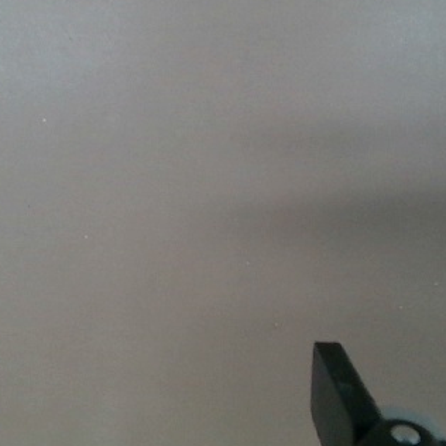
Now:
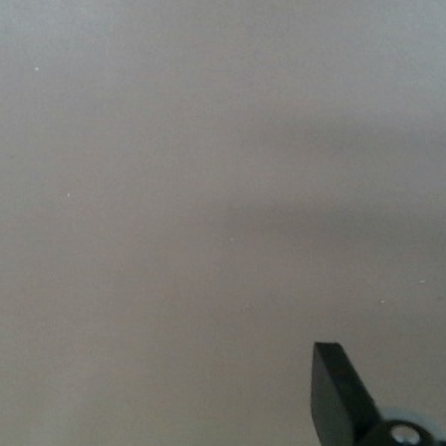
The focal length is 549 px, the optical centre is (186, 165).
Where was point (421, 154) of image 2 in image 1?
[420, 161]
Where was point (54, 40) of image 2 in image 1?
[58, 91]
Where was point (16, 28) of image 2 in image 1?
[21, 84]
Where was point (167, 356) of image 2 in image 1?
[197, 384]
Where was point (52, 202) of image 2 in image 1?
[71, 245]
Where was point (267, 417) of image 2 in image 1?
[302, 434]
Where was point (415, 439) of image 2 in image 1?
on the gripper
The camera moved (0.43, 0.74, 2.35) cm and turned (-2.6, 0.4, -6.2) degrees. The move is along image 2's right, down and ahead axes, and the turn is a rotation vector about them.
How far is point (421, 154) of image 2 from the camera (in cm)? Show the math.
Same point in image 1: (420, 161)
Lens distortion: small
Without the rotation = (420, 161) rotated by (2.6, -0.4, 6.2) degrees = (416, 161)
Parallax in y = 161 - 154 = 7 px, too small to triangulate
Depth: about 59.1 cm
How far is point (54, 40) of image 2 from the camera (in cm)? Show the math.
Same point in image 1: (58, 91)
Lens distortion: small
Without the rotation = (58, 91) rotated by (2.6, -0.4, 6.2) degrees = (63, 52)
Parallax in y = 52 - 40 = 12 px
Pixels from centre = 52 - 165 = -113 px
Depth = (focal length * move down - pixels from centre * move ahead) / parallax = (549 * 0.74 - (-113) * 2.35) / 12 = (406.26 - (-265.55)) / 12 = 671.81 / 12 = 56.0 cm
